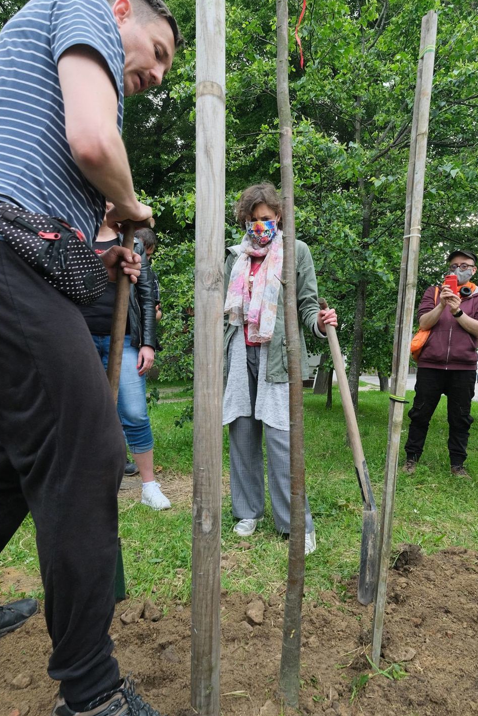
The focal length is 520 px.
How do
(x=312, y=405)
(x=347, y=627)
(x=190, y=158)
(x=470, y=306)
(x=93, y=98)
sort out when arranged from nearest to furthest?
(x=93, y=98) → (x=347, y=627) → (x=470, y=306) → (x=312, y=405) → (x=190, y=158)

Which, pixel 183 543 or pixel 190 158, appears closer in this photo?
pixel 183 543

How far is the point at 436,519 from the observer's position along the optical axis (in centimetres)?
347

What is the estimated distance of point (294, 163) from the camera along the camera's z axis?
18.3ft

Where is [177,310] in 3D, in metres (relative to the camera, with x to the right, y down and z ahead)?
(-0.62, -0.48, 5.35)

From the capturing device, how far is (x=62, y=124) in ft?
4.52

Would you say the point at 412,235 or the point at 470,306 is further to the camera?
the point at 470,306

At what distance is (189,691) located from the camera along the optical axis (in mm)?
1665

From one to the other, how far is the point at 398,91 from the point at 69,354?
521 centimetres

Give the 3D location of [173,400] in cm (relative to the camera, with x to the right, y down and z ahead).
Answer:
(-142, 95, 1143)

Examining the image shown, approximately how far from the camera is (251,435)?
10.6 feet

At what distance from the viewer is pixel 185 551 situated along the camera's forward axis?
2.93 meters

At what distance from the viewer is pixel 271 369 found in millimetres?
3026

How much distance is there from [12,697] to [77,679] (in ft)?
1.62

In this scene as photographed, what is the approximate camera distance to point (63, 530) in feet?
4.33

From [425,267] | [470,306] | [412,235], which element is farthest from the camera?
[425,267]

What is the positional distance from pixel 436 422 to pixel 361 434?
2.15 meters

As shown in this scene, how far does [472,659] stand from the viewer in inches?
71.7

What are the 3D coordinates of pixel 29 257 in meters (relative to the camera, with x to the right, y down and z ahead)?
(-0.50, -0.24, 1.28)

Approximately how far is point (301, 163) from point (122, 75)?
4.36 m

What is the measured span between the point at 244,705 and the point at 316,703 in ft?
0.76

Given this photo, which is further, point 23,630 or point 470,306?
point 470,306

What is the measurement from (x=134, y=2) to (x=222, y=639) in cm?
221
